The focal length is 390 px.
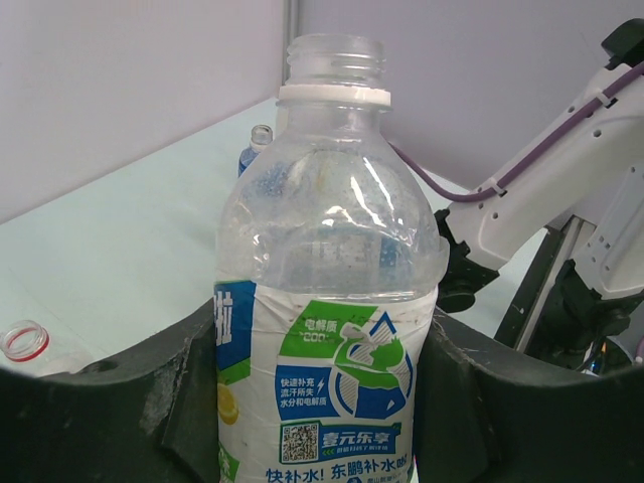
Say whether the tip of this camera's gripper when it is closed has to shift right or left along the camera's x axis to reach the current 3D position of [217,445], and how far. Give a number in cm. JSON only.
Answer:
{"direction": "left", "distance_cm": 2.7}

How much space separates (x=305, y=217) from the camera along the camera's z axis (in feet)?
0.30

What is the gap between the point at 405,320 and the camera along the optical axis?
0.10 meters

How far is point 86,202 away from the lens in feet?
2.16

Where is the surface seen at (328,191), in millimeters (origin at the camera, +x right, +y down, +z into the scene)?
(1, -13, 95)

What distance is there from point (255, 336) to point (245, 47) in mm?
886

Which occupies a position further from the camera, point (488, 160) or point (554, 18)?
point (488, 160)

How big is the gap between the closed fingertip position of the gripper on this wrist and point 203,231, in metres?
0.53

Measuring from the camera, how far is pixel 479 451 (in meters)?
0.07

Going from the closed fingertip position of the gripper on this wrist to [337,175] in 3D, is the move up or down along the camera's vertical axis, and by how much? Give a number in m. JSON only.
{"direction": "up", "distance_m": 0.035}

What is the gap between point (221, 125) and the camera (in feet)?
2.84

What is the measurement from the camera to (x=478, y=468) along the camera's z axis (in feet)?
0.24

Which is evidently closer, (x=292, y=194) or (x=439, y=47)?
(x=292, y=194)

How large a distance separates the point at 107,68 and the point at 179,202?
0.787ft

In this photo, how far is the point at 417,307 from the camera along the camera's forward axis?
0.10 meters

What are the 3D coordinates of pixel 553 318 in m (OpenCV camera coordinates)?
(0.317, 0.102, 0.541)

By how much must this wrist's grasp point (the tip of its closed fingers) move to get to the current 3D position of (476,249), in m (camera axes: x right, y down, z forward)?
(0.137, -0.014, 0.201)

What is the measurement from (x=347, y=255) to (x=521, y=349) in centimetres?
55.6

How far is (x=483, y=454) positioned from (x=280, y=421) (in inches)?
1.86

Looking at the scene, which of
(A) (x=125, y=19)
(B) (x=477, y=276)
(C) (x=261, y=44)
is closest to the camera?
(B) (x=477, y=276)

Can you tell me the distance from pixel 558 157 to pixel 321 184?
11.36 inches

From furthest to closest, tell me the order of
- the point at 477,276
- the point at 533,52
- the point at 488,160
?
the point at 488,160, the point at 533,52, the point at 477,276

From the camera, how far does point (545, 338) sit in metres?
0.56

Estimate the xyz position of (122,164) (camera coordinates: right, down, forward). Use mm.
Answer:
(-386, -152, 742)

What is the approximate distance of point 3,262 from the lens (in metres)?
0.56

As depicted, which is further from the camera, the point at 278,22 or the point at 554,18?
the point at 278,22

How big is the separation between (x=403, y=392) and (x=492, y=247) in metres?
0.29
